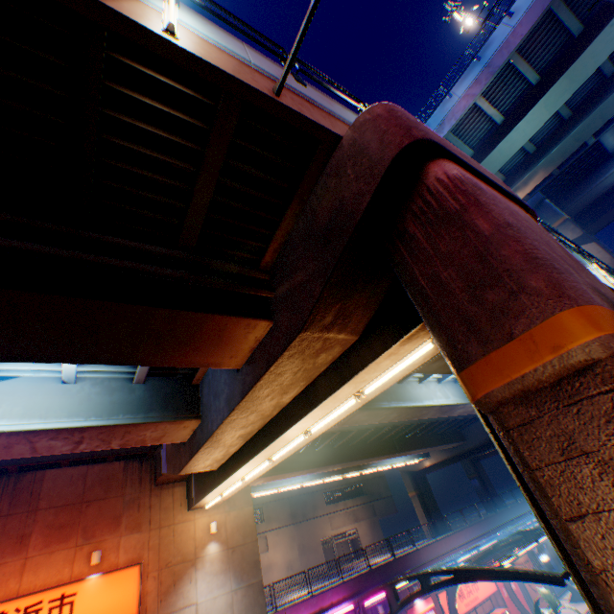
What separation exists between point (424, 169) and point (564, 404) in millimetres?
3393

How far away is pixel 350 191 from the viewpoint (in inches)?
195

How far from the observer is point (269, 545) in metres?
37.0

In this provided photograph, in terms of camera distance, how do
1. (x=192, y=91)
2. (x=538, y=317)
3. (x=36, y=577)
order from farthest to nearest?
(x=36, y=577) > (x=192, y=91) > (x=538, y=317)

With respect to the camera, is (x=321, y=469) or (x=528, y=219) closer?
(x=528, y=219)

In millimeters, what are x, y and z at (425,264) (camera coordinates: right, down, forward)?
(1628, -587, 4219)

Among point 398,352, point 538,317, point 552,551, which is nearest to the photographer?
point 538,317

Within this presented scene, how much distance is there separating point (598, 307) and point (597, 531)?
198 cm

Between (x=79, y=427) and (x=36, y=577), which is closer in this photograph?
(x=79, y=427)

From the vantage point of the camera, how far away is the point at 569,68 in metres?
19.6

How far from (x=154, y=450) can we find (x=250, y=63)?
55.3 ft

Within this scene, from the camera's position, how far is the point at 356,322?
6125mm

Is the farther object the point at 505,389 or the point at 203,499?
the point at 203,499

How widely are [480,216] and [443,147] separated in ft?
5.08

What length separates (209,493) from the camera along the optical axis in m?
12.6

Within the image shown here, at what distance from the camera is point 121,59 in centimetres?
409

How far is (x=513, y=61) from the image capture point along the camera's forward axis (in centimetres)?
1984

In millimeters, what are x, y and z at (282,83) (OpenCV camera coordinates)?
(-375, -3417, 4703)

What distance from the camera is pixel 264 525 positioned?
3812 cm

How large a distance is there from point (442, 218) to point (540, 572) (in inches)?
610

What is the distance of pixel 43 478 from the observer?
12.8 meters

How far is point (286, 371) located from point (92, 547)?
12.7 meters

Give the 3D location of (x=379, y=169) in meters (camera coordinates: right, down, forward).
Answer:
(1.05, -2.00, 4.45)
